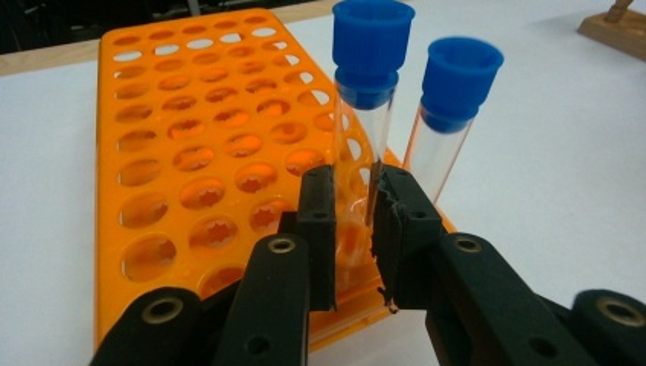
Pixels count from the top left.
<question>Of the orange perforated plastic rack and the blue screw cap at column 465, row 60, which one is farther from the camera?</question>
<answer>orange perforated plastic rack</answer>
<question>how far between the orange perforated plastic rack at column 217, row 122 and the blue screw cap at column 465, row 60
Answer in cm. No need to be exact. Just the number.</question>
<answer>13</answer>
